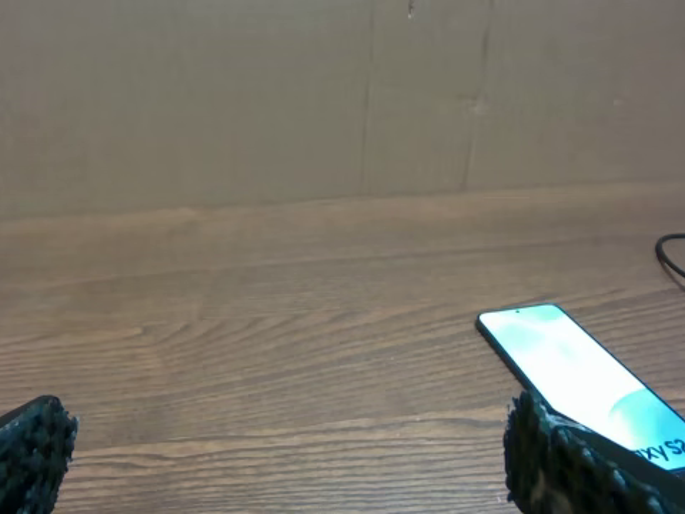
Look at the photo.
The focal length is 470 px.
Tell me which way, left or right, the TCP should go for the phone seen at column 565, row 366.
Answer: right
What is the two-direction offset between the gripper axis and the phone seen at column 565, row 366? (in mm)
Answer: right by 196 mm; down by 144 mm
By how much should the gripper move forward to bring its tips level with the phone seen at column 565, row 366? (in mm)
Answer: 194 mm
